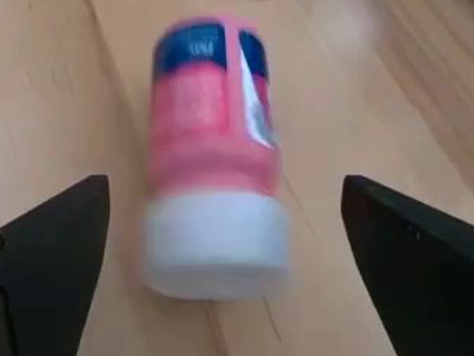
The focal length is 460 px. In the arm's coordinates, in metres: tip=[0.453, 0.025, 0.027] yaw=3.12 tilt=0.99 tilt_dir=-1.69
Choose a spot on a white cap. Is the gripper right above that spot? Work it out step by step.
White cap: at (214, 255)
Spot straight below the gripper: (232, 191)
Gap right in the image ~ -0.004 m
Gap up in the image ~ -0.015 m
Image right, in the arm's axes = (cos(yaw), sin(yaw)) = (cos(3.12), sin(3.12)) = (-1.000, 0.022)
Image up, in the arm's axes = (-sin(yaw), cos(yaw)) = (-0.022, -1.000)
Move = gap right * image right + gap up * image up = -0.004 * (-1.000, 0.022) + (-0.015) * (-0.022, -1.000) = (0.004, 0.015) m
Goal = tip + move = (0.453, 0.025) + (0.004, 0.015) = (0.457, 0.040) m
Distance to move = sqrt(0.004**2 + 0.015**2) = 0.016 m
Lined up (within 0.02 m)? 0.016 < 0.02, so yes
